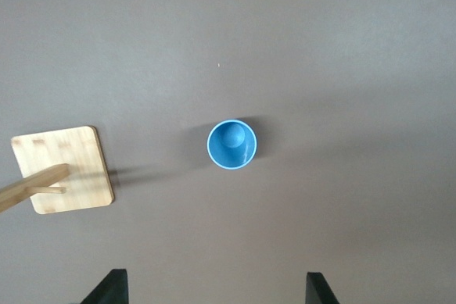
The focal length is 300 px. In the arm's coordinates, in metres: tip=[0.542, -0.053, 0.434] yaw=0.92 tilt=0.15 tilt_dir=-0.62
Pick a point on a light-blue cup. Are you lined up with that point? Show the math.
Light-blue cup: pixel (231, 139)
Where the gripper would land: (229, 159)
Error right in the image ≈ 0.003 m
Error up in the image ≈ 0.029 m
Image right, in the arm's axes = (cos(yaw), sin(yaw)) = (cos(0.92), sin(0.92)) = (0.606, 0.796)
Image up, in the arm's axes = (-sin(yaw), cos(yaw)) = (-0.796, 0.606)
Move = error right × image right + error up × image up = 0.003 × (0.606, 0.796) + 0.029 × (-0.796, 0.606) = (-0.021, 0.020) m
New position = tip + move = (0.542, -0.053) + (-0.021, 0.020) = (0.521, -0.033) m
Distance to move = √((-0.021)² + 0.020²) = 0.029 m
Lined up (within 0.02 m)? 0.029 ≥ 0.02, so no
